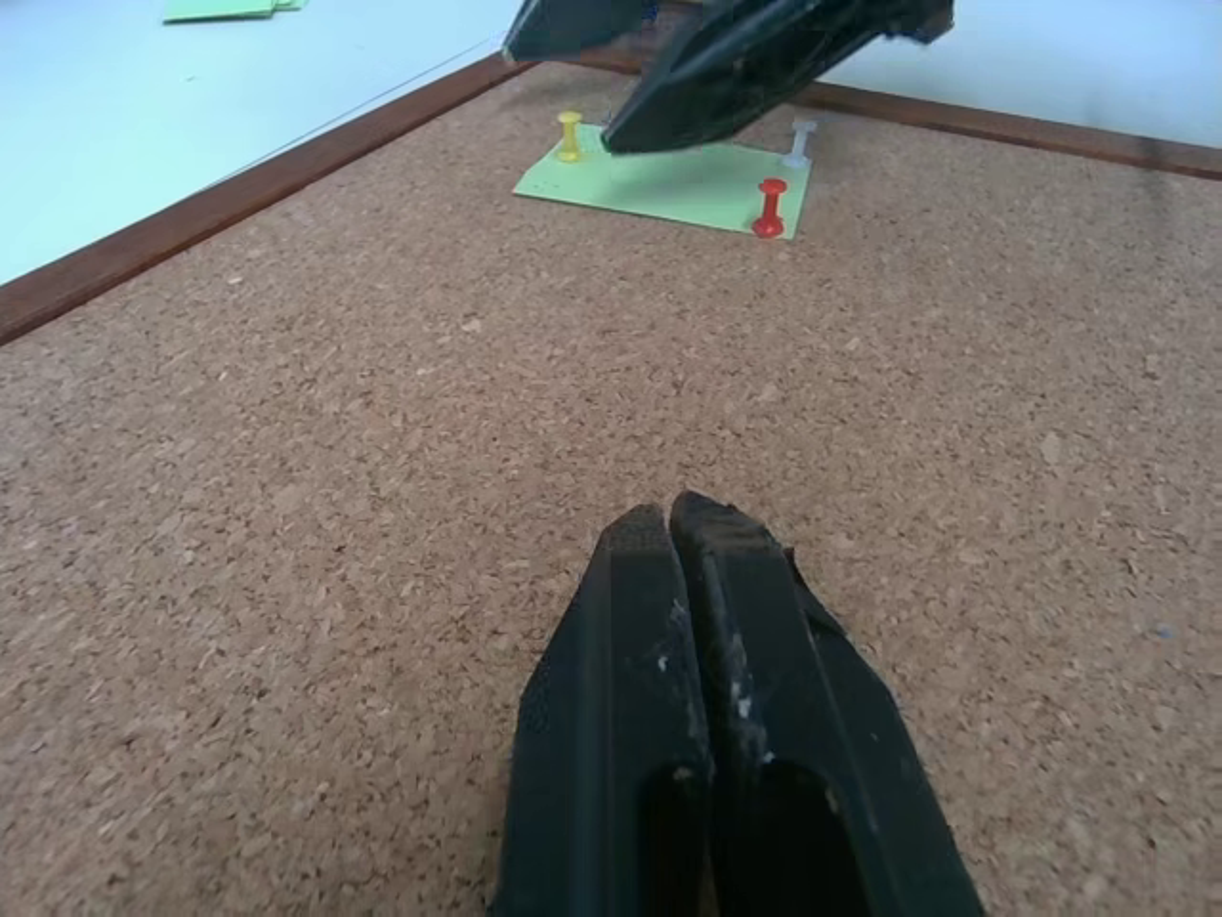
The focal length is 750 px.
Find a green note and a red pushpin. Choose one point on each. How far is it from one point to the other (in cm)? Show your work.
Green note: at (707, 186), depth ≈ 20.0 cm
Red pushpin: at (766, 228), depth ≈ 18.0 cm
Gap across the image ≈ 2.1 cm
Depth gap = 20.0 - 18.0 = 2.0 cm
Total distance = √(gap across the image² + depth gap²) = √(2.1² + 2.0²) = 2.9 cm
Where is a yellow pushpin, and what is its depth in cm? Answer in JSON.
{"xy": [569, 151], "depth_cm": 21.0}
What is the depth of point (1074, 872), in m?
0.082
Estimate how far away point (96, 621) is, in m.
0.103
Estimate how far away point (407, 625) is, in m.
0.103
